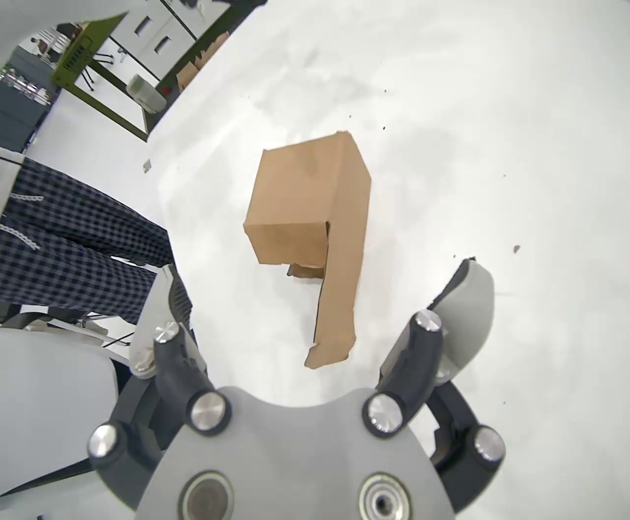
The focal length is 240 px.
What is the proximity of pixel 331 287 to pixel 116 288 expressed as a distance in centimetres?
70.6

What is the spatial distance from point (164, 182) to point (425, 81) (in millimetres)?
459

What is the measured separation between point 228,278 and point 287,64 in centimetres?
34.7

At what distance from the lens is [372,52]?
297 mm

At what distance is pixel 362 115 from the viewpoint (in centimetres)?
27.9

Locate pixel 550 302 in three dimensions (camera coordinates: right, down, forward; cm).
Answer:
(17.3, 4.1, 15.7)

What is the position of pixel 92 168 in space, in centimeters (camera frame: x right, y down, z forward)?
(-199.6, -70.9, 200.9)

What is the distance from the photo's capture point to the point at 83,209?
0.587 meters

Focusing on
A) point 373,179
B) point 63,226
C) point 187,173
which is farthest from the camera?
point 63,226

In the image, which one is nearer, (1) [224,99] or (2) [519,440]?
(2) [519,440]

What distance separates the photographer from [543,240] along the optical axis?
170 millimetres

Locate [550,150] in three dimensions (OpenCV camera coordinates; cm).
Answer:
(20.1, -8.1, 18.2)

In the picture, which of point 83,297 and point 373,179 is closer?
point 373,179

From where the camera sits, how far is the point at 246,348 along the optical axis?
27.2 cm

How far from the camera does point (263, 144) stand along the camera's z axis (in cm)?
34.4

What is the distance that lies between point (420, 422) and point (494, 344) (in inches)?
3.26

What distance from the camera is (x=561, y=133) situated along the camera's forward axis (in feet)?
0.592

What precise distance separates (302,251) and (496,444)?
0.486ft

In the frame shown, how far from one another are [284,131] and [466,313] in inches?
12.89

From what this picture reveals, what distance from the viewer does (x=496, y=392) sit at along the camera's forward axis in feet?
0.516

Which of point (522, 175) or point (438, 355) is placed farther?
point (522, 175)

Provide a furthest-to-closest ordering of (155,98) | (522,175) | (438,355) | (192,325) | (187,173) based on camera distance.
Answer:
(155,98)
(187,173)
(192,325)
(522,175)
(438,355)

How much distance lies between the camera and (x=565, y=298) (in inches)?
6.04
